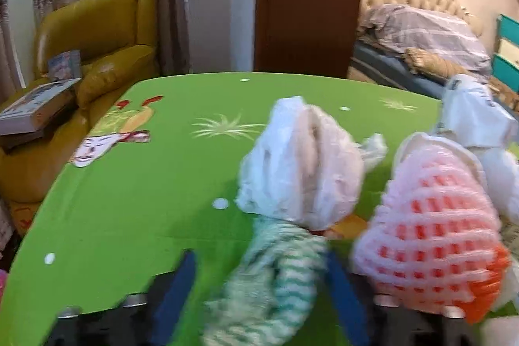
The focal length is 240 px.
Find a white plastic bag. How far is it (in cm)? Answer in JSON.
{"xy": [299, 169], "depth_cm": 11.1}
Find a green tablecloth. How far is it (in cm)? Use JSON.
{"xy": [135, 209], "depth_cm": 16.1}
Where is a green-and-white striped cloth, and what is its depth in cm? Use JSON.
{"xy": [266, 296], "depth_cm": 9.3}
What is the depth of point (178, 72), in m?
1.373
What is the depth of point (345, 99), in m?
0.297
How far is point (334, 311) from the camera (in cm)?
11.8
